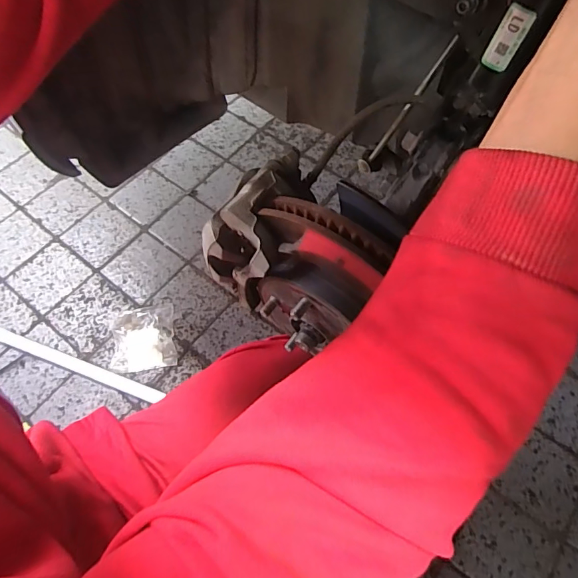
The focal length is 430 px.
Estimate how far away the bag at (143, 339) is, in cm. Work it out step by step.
Edges: (143, 308), (143, 372)
True size ≈ 13.6 cm
Size in pixels = 372 − 308 = 64 px
Depth = focal length × true size ÷ size in pixels = 430 × 13.6 ÷ 64 = 91.4 cm
